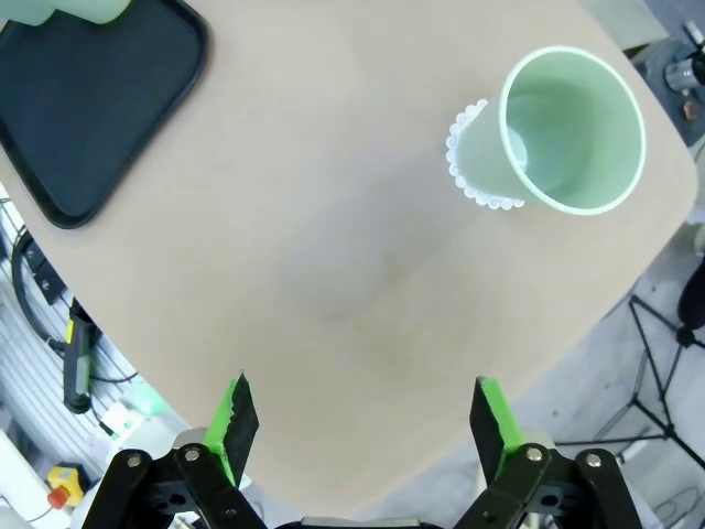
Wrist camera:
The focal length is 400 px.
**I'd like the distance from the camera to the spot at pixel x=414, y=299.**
13.8 in

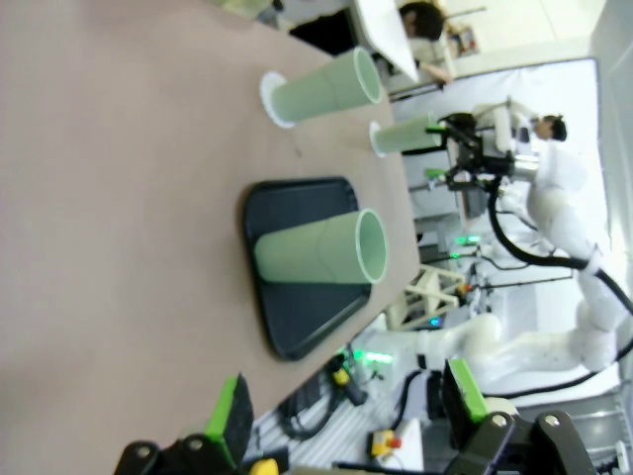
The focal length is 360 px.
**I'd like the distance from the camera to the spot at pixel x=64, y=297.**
10.2 in

